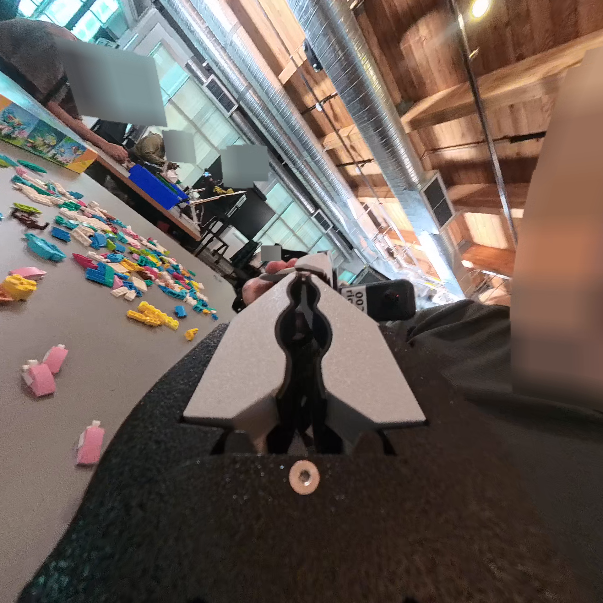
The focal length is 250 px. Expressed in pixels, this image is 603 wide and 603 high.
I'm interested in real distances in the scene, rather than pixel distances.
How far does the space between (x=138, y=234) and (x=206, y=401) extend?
57.2 centimetres

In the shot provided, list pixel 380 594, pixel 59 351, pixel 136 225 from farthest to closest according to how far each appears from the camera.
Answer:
pixel 136 225, pixel 59 351, pixel 380 594

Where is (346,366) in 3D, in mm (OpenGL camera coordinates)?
(14, -20, -79)

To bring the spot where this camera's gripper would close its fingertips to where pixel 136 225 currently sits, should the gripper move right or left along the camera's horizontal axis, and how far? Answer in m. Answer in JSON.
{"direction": "left", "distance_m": 0.366}

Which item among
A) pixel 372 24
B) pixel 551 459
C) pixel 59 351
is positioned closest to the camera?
pixel 59 351

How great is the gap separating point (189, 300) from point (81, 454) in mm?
305

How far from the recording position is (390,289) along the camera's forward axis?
0.909ft

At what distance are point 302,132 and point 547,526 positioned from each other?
17.403 ft

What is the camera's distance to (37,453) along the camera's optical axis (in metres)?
0.12

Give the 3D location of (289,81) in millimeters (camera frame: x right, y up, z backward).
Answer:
(-221, 3917, -4504)

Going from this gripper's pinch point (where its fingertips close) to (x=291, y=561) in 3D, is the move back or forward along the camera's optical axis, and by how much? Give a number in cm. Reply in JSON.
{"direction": "back", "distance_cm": 11.2}

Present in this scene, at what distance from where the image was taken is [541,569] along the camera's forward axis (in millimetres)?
42

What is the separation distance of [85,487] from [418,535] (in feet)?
0.49

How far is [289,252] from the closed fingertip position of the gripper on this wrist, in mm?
124

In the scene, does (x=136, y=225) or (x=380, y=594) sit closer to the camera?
(x=380, y=594)

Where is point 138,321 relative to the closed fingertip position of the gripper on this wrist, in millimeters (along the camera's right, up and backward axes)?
(-169, -36, -109)

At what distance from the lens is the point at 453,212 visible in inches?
129.67

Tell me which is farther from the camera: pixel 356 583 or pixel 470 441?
pixel 470 441

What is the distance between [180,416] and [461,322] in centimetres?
40.7

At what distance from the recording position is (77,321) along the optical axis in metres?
0.20

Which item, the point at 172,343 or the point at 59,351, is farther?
the point at 172,343

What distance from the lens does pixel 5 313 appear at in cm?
16.0

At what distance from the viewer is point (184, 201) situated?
81.38 inches

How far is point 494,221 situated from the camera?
3611mm

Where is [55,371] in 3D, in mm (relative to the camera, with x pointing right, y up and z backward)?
(-145, -41, -149)

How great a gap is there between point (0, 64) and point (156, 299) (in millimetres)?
2058

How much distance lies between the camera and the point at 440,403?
68 mm
